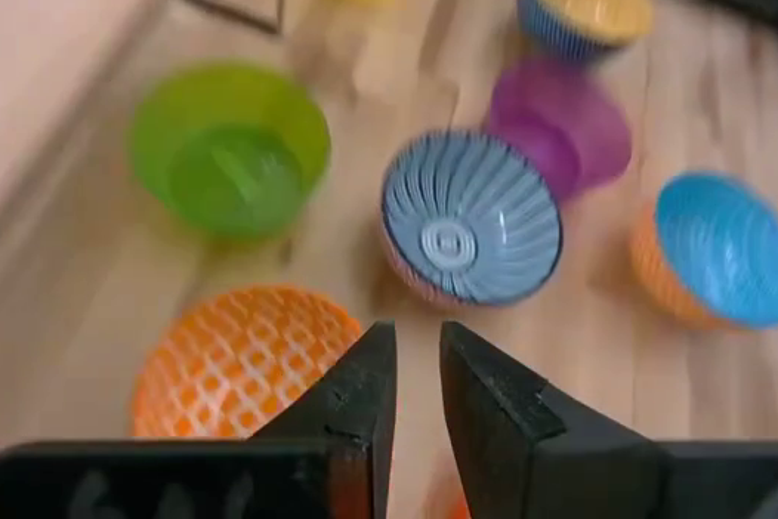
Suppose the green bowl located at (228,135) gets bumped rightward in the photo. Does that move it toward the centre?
yes
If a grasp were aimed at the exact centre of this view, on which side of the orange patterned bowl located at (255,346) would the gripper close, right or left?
right
